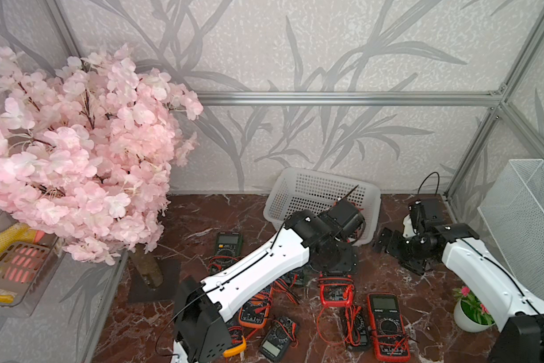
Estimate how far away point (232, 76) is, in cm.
93.3
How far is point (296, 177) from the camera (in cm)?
117.8
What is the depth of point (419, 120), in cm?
104.9
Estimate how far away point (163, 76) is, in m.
0.606
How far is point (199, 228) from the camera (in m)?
1.135
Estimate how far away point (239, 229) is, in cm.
113.1
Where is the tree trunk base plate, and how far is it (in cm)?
(169, 288), 97.7 cm
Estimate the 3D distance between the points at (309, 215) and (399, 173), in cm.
76.9
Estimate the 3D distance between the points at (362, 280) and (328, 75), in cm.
61.6
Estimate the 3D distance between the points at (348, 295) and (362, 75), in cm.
62.3
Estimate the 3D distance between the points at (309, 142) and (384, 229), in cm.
44.6
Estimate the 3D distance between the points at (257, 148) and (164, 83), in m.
0.535
